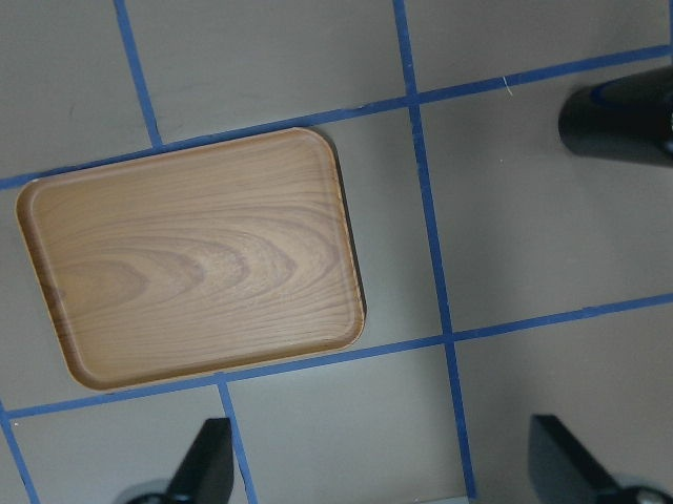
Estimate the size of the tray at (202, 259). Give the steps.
Physical size ≈ 31.1 cm
Opposite edges: (42, 291), (348, 232)
Apparent size = √((348 - 42)² + (291 - 232)²) = 312 px
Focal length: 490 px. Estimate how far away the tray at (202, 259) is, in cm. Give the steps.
Distance from the camera = focal length × physical size / apparent size = 490 × 31.1 / 312 = 48.8 cm
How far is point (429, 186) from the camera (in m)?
0.47
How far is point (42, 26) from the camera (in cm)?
43.2
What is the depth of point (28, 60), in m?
0.44
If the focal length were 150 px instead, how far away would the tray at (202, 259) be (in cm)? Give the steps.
Distance from the camera = focal length × physical size / apparent size = 150 × 31.1 / 312 = 15.0 cm
